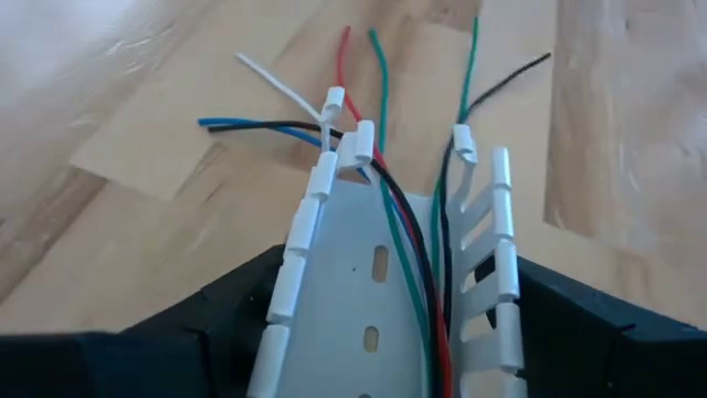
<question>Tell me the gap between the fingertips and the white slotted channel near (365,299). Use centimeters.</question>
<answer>1.8 cm.</answer>
